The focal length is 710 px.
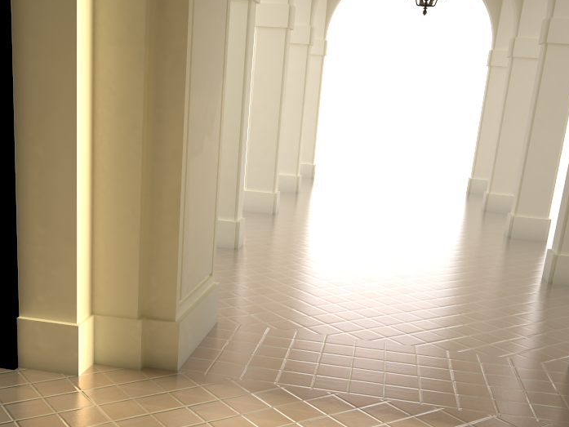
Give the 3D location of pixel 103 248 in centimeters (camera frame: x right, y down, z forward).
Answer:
(-148, 28, 580)

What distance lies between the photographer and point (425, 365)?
6603 millimetres

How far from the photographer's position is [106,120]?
565 cm

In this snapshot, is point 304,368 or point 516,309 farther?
point 516,309

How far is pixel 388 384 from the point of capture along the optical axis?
19.8ft

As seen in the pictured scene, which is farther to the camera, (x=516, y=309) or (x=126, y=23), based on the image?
(x=516, y=309)

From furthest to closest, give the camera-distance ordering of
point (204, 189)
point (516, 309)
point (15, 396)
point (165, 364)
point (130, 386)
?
1. point (516, 309)
2. point (204, 189)
3. point (165, 364)
4. point (130, 386)
5. point (15, 396)

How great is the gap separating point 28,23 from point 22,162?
3.25ft

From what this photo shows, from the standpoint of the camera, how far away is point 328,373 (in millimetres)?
6175

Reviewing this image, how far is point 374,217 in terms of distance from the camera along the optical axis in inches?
610

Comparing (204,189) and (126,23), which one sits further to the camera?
(204,189)

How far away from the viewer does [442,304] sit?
8.85 m

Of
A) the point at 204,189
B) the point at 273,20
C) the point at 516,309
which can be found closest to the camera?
the point at 204,189

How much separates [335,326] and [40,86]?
386 cm

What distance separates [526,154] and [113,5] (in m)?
10.4

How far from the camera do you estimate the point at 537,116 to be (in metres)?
14.0

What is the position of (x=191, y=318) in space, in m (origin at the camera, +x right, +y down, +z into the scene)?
(-0.82, 0.92, 6.25)

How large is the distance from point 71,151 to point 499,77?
58.8 feet

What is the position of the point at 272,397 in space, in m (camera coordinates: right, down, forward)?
(-0.09, 1.45, 5.55)

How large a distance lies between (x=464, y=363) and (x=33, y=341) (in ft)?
12.9

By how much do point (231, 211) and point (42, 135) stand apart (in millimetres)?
5761

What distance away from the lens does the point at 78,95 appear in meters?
5.37

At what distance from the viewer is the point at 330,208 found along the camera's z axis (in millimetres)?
16312
